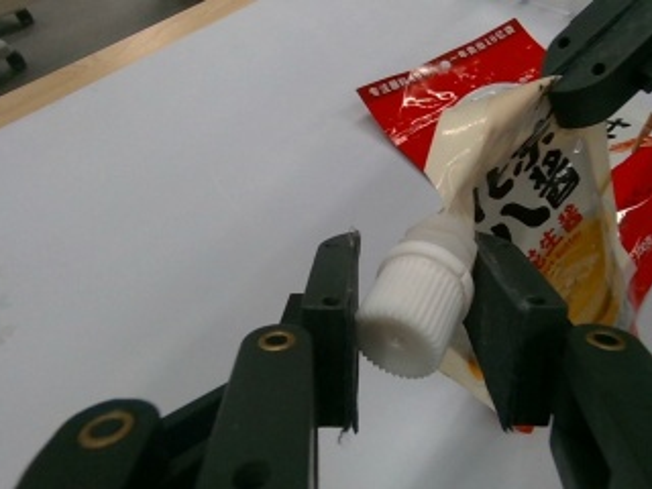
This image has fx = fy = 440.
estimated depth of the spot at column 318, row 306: 7.4 centimeters
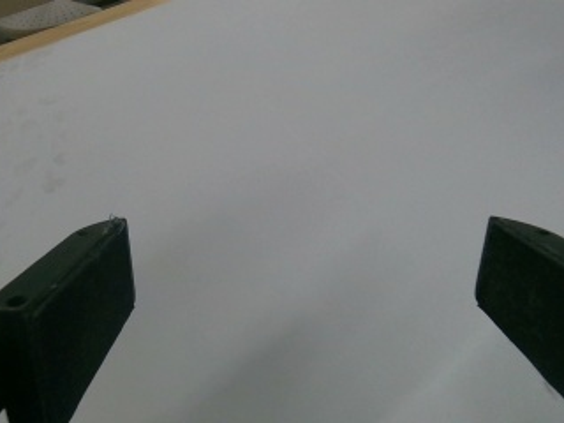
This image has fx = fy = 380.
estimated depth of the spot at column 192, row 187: 20.6 centimeters
